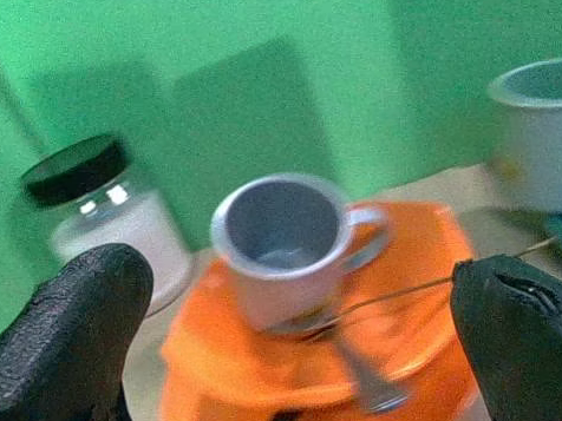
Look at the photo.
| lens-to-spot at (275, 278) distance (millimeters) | 264 |
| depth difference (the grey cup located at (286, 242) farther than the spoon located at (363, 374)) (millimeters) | 123 |
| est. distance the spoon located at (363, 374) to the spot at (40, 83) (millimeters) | 389 |
